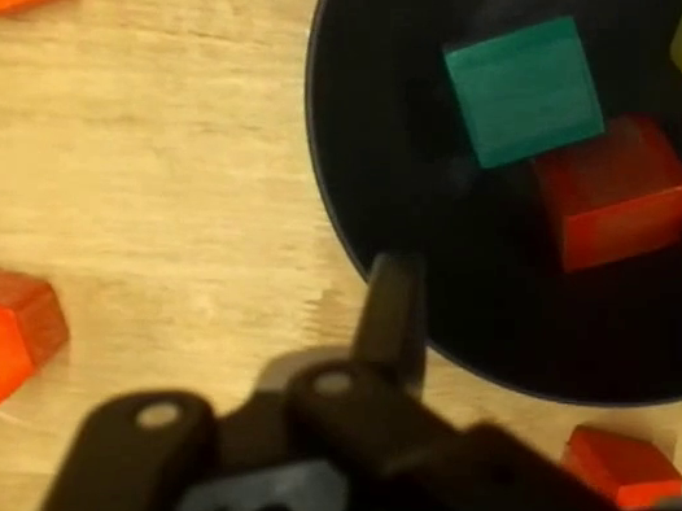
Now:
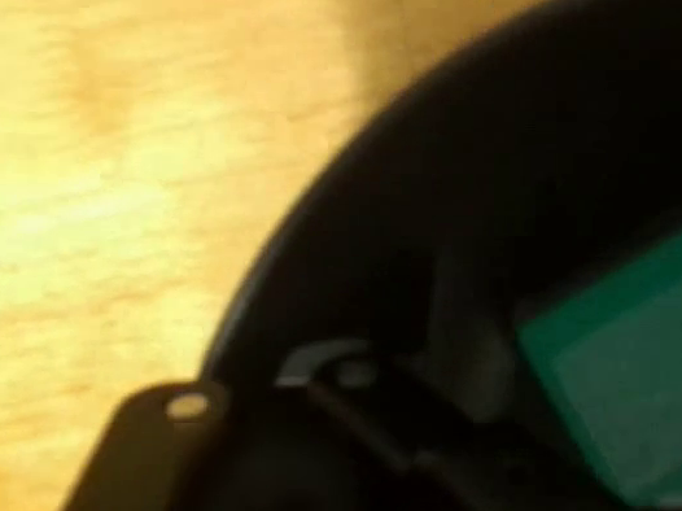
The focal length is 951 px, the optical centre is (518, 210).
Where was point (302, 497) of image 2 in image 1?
on the gripper
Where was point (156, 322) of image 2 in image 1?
out of view
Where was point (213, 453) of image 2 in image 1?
on the gripper
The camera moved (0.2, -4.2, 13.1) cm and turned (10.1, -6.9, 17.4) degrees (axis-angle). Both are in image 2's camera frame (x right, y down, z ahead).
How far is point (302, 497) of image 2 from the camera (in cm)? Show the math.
In image 1: it moves with the camera, so can't triangulate
Estimated depth ≈ 9.4 cm
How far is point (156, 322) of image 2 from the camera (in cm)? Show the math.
In image 1: out of view, so can't triangulate
Estimated depth ≈ 18.4 cm
